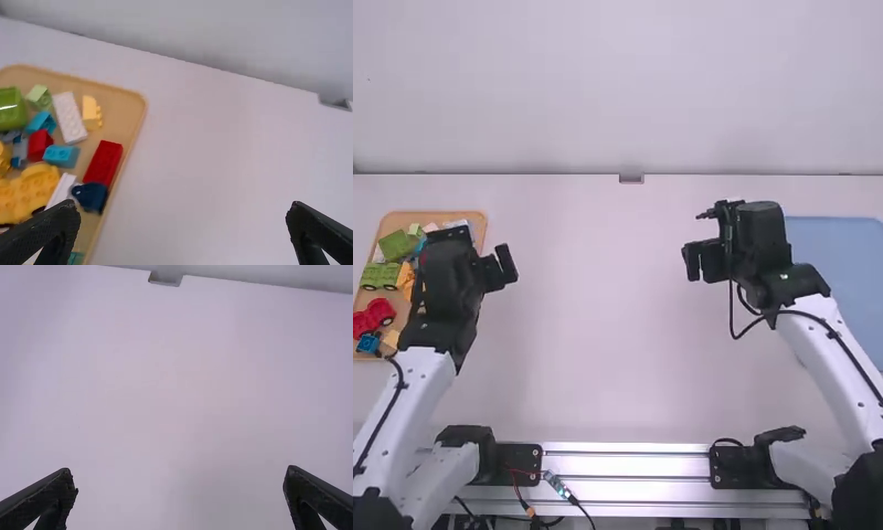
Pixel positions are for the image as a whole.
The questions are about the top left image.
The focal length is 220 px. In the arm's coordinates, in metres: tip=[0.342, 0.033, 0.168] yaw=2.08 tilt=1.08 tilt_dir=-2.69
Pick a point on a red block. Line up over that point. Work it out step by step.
Red block: pixel (104, 161)
Spot straight below the gripper: (163, 260)
Offset right in the picture ≈ -0.087 m
Offset up in the picture ≈ 0.113 m
Picture right, in the arm's axes = (cos(yaw), sin(yaw)) = (cos(2.08), sin(2.08)) = (-0.487, 0.873)
Picture up, in the arm's axes = (-sin(yaw), cos(yaw)) = (-0.873, -0.487)
Move = offset right × picture right + offset up × picture up = -0.087 × (-0.487, 0.873) + 0.113 × (-0.873, -0.487) = (-0.056, -0.131) m
Target = tip + move = (0.342, 0.033) + (-0.056, -0.131) = (0.286, -0.098) m
Distance to move = √((-0.056)² + (-0.131)²) = 0.142 m
Lined up already (within 0.02 m)? 0.142 ≥ 0.02, so no
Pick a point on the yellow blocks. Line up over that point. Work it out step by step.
Yellow blocks: pixel (33, 190)
Spot straight below the gripper: (163, 260)
Offset right in the picture ≈ -0.165 m
Offset up in the picture ≈ 0.070 m
Picture right, in the arm's axes = (cos(yaw), sin(yaw)) = (cos(2.08), sin(2.08)) = (-0.487, 0.873)
Picture up, in the arm's axes = (-sin(yaw), cos(yaw)) = (-0.873, -0.487)
Move = offset right × picture right + offset up × picture up = -0.165 × (-0.487, 0.873) + 0.070 × (-0.873, -0.487) = (0.019, -0.178) m
Target = tip + move = (0.342, 0.033) + (0.019, -0.178) = (0.361, -0.145) m
Distance to move = √(0.019² + (-0.178)²) = 0.179 m
Lined up already (within 0.02 m)? 0.179 ≥ 0.02, so no
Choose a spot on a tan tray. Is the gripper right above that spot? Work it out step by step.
Tan tray: pixel (120, 102)
Spot straight below the gripper: (163, 260)
Offset right in the picture ≈ -0.088 m
Offset up in the picture ≈ 0.237 m
Picture right, in the arm's axes = (cos(yaw), sin(yaw)) = (cos(2.08), sin(2.08)) = (-0.487, 0.873)
Picture up, in the arm's axes = (-sin(yaw), cos(yaw)) = (-0.873, -0.487)
Move = offset right × picture right + offset up × picture up = -0.088 × (-0.487, 0.873) + 0.237 × (-0.873, -0.487) = (-0.164, -0.192) m
Target = tip + move = (0.342, 0.033) + (-0.164, -0.192) = (0.178, -0.159) m
Distance to move = √((-0.164)² + (-0.192)²) = 0.253 m
Lined up (within 0.02 m)? 0.253 ≥ 0.02, so no
